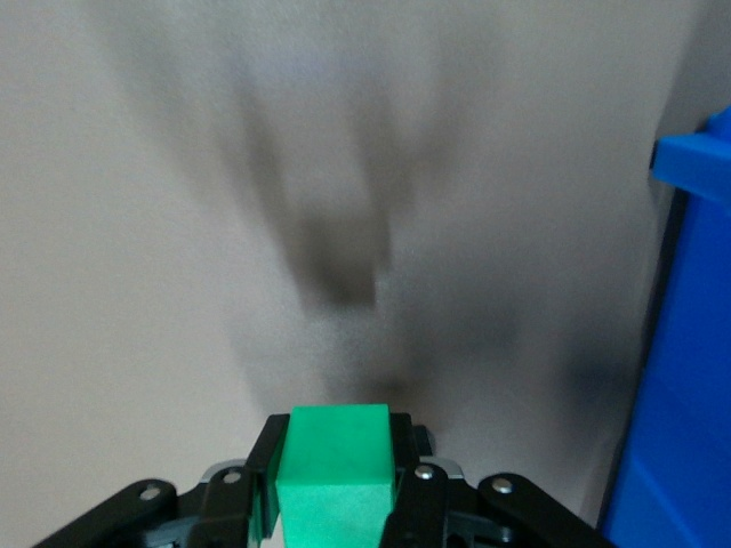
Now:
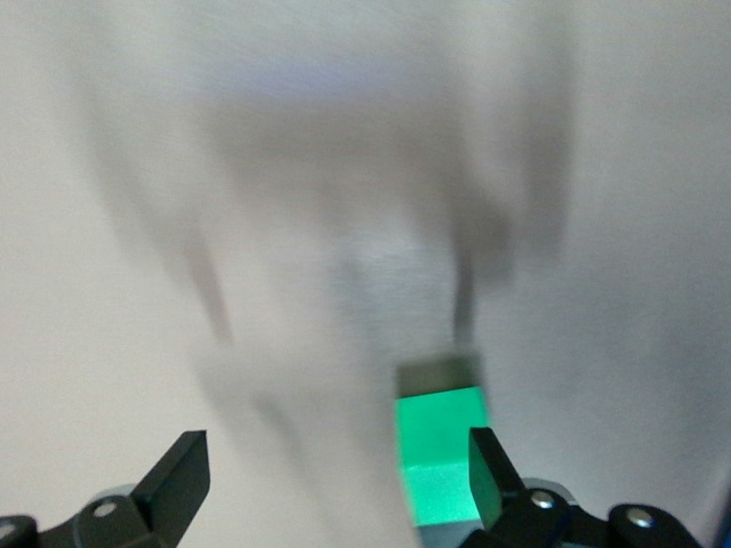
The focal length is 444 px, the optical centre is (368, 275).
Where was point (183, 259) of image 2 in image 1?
[183, 272]
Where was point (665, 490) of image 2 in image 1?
[555, 473]
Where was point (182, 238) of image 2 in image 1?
[184, 255]
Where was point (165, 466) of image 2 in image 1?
on the gripper
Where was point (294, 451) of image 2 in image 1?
hidden
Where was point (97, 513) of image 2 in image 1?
on the gripper
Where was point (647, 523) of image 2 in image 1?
on the gripper
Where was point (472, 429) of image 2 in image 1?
on the gripper
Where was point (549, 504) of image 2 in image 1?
on the gripper
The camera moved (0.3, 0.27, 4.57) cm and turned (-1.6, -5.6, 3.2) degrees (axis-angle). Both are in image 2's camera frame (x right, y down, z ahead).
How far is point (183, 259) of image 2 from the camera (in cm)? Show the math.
Match in image 1: (183, 272)
Lens distortion: small
With the camera's turn undone = (183, 272) rotated by (1.6, 5.6, -3.2) degrees = (232, 269)
Shift in x = 232 - 183 = 49 px
Pixels from centre = 232 - 368 = -136 px
Depth = (focal length * move right - pixels from centre * move ahead) / shift = (444 * 0.3 - (-136) * 4.57) / 49 = (133.2 - (-621.52)) / 49 = 754.72 / 49 = 15.4 cm
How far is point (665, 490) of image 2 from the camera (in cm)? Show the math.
Match in image 1: (555, 473)
Lens distortion: small
With the camera's turn undone = (555, 473) rotated by (1.6, 5.6, -3.2) degrees = (617, 455)
Shift in x = 617 - 665 = -48 px
Pixels from centre = 617 - 368 = 249 px
Depth = (focal length * move right - pixels from centre * move ahead) / shift = (444 * 0.3 - 249 * 4.57) / (-48) = (133.2 - 1137.93) / (-48) = -1004.73 / (-48) = 20.9 cm
